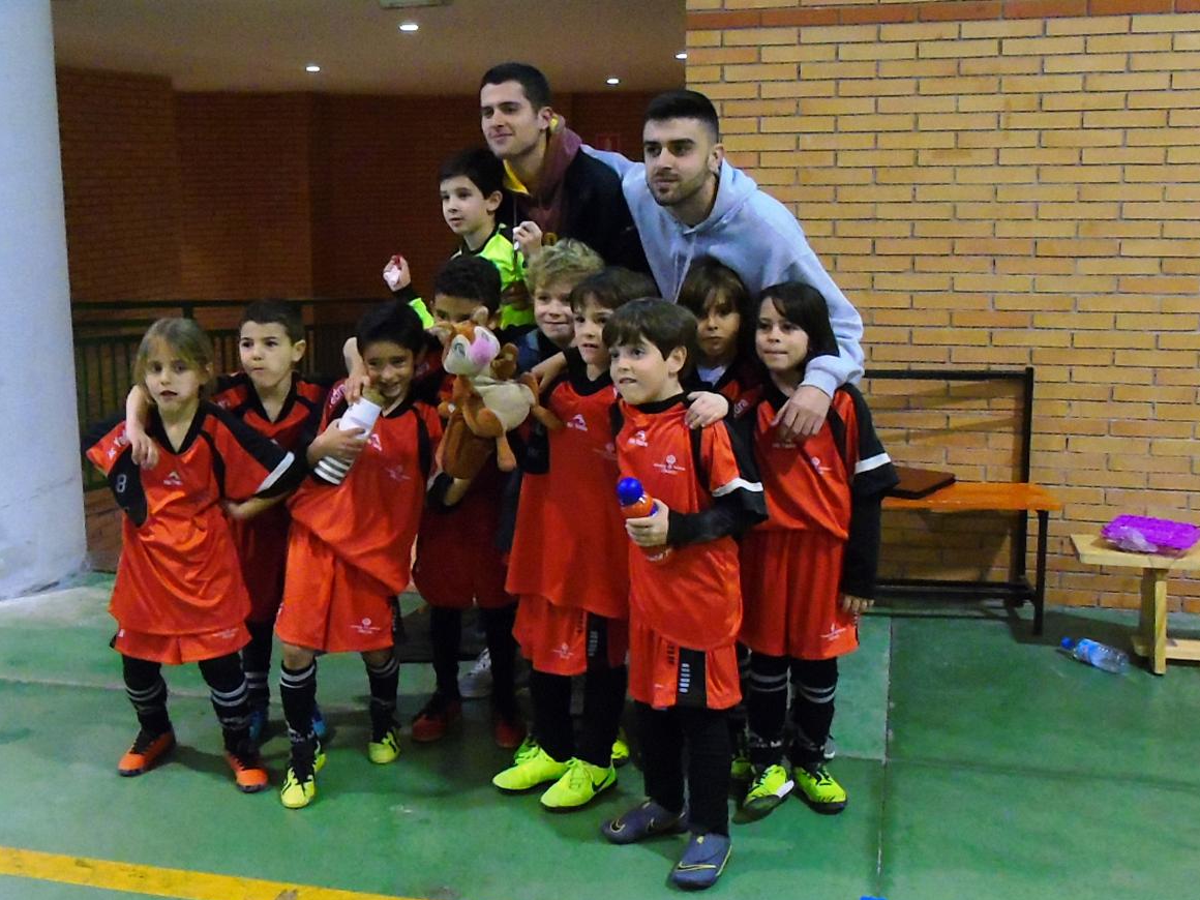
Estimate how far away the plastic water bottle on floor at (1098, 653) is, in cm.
515.2
